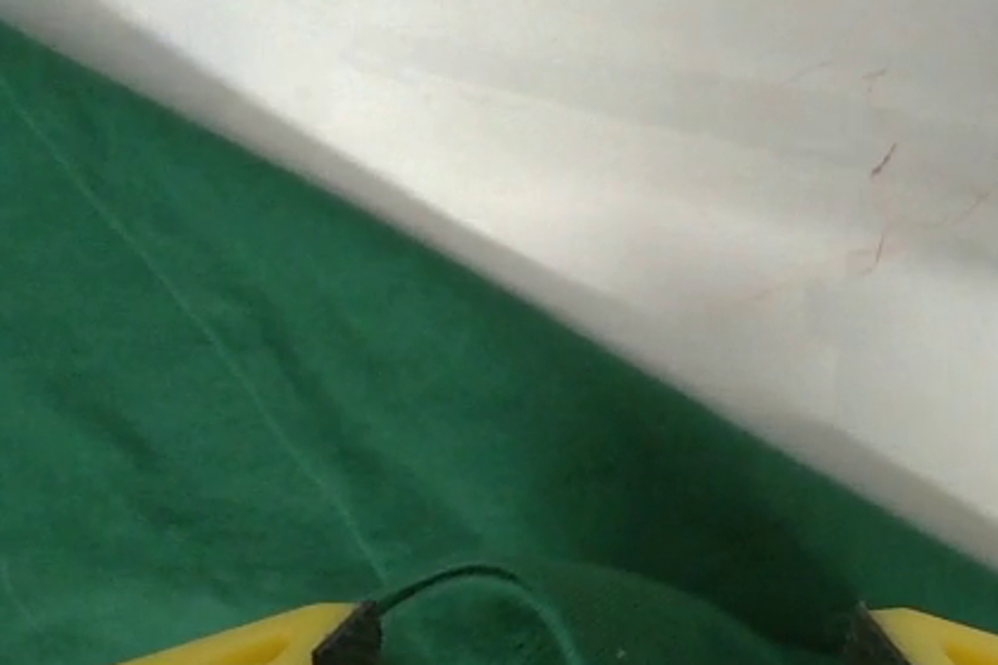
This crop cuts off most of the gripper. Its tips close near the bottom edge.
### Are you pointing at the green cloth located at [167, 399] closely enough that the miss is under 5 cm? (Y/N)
N.

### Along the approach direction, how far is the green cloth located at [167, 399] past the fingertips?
Still 7.7 cm.

